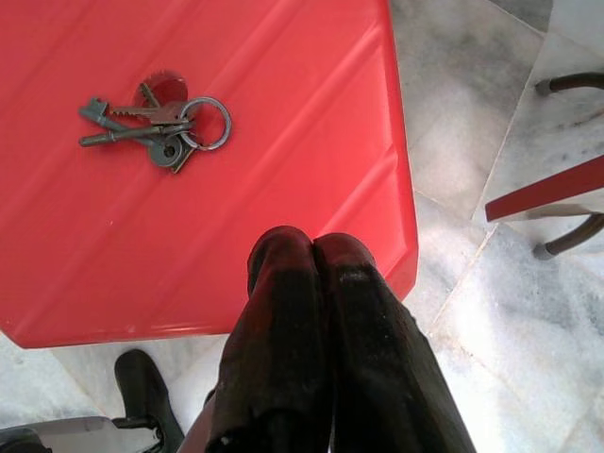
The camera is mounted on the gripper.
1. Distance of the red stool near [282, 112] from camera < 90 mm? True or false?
false
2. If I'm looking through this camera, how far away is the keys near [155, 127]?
187 mm
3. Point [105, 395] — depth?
653 mm
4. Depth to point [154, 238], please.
196 mm
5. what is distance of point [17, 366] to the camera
668 mm
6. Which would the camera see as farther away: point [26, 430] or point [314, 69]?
point [26, 430]
